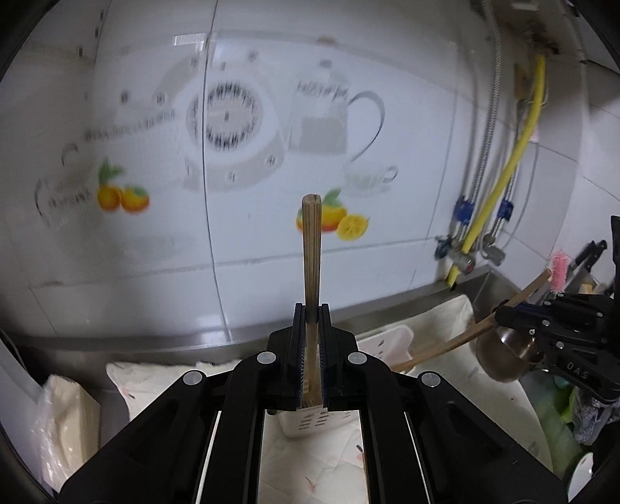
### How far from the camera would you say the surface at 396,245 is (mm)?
352 millimeters or so.

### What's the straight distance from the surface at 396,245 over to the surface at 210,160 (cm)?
It comes to 28 centimeters.

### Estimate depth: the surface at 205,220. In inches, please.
It's roughly 9 inches from the lens.

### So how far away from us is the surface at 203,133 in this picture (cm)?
Close to 19 centimeters.

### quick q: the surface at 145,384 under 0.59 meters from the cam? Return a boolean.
true

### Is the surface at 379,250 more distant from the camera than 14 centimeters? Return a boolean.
true

